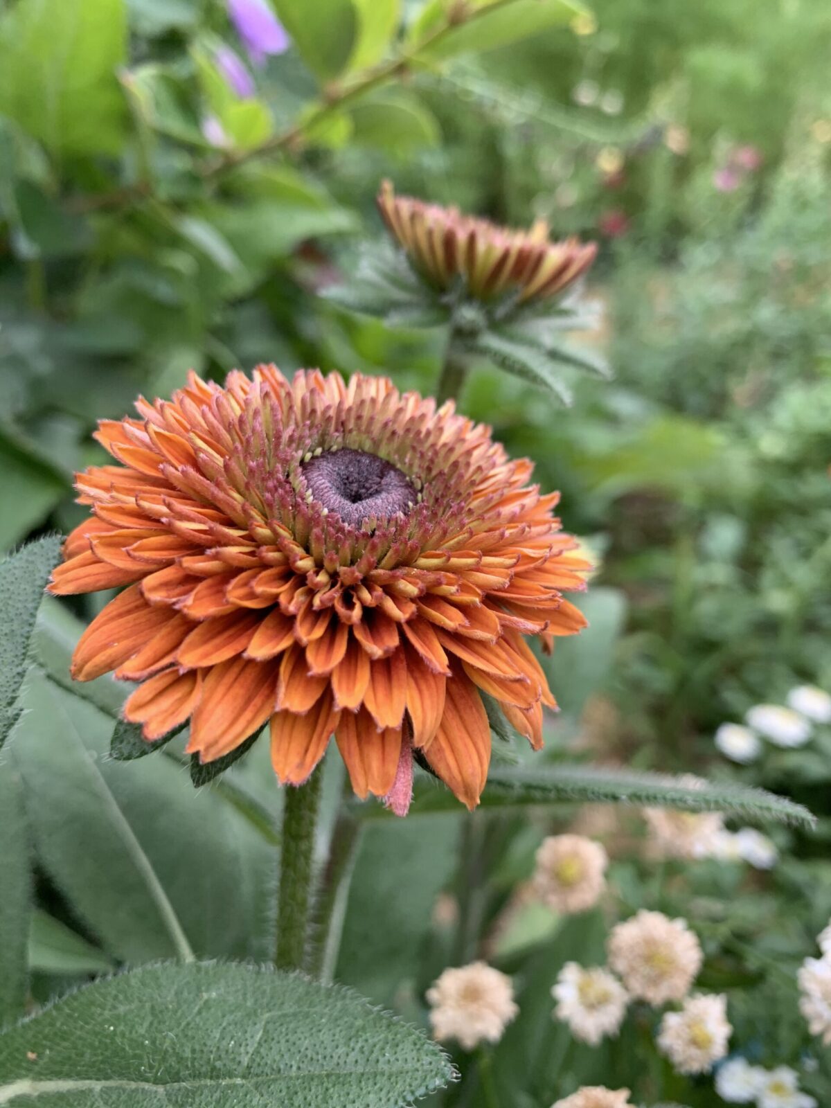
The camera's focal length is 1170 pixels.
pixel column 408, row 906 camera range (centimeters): 24.2
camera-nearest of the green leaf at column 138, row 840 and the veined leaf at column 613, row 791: veined leaf
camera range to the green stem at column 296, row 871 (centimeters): 17.2
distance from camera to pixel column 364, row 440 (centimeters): 18.5
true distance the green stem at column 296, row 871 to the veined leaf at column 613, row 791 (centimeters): 4.8
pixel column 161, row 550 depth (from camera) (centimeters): 15.1
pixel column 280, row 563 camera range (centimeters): 15.5
